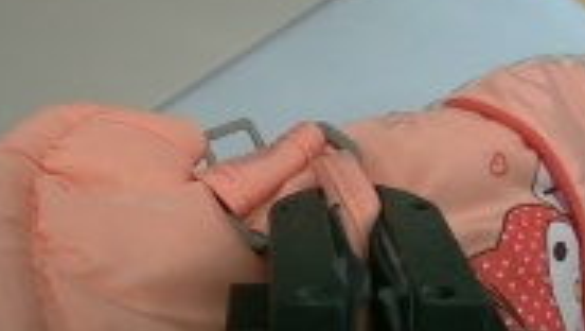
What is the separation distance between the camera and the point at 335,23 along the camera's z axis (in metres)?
0.275

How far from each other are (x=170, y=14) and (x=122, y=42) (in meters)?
0.018

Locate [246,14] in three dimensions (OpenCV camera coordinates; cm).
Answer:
(-1.6, -5.3, 24.6)

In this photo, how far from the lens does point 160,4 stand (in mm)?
211

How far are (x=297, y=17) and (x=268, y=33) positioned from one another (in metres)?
0.017

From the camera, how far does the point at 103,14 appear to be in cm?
19.6

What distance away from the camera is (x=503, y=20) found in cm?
28.3

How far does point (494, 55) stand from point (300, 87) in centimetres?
7.9

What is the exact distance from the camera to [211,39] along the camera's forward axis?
0.791 ft

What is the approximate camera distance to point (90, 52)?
0.202 metres

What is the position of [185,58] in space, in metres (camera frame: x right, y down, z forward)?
(-0.036, -0.036, 0.237)

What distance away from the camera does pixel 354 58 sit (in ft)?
0.874

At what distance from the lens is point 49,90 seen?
0.199 m
